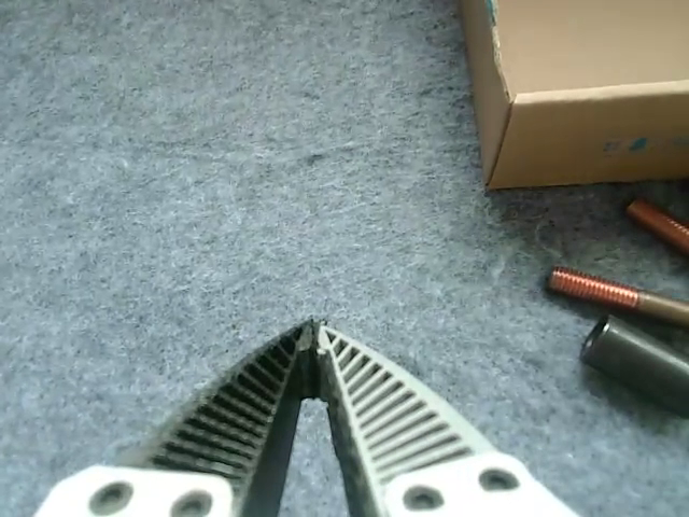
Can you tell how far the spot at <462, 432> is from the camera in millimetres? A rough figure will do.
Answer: 90 millimeters
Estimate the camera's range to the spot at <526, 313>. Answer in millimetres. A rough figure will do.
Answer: 172 millimeters
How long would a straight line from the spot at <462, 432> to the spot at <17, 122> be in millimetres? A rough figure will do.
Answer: 264 millimeters
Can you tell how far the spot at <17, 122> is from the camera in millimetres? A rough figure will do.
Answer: 246 millimeters
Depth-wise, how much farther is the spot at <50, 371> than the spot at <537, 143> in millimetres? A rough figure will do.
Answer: 30 millimeters
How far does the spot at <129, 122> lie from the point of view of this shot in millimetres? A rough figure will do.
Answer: 235 millimeters
